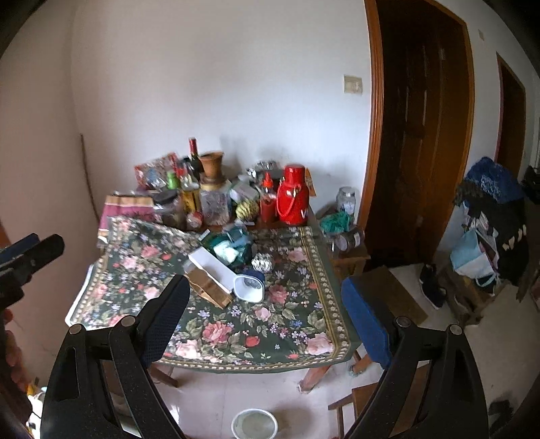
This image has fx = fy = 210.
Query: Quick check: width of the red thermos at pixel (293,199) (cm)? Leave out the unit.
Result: 10.0
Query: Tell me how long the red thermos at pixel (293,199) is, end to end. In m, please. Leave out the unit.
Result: 0.195
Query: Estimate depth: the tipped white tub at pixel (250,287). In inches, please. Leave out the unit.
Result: 17.6
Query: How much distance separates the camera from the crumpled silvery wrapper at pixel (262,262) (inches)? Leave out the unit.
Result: 19.8
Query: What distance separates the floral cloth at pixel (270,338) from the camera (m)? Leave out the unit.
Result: 0.369
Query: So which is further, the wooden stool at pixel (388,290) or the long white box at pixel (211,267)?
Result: wooden stool
